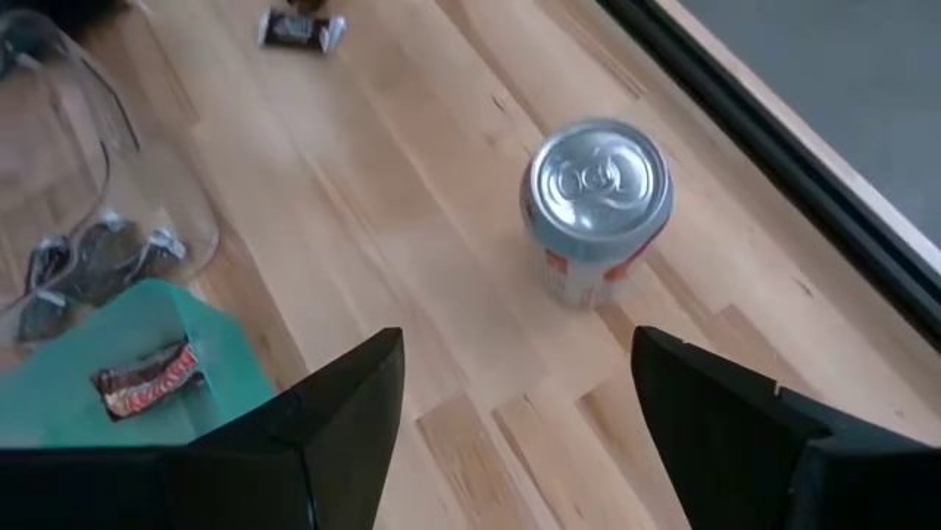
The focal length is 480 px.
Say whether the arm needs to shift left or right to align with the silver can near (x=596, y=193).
For the silver can near (x=596, y=193), it's right.
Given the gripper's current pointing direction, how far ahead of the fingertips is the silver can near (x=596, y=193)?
About 9.3 cm along the axis.
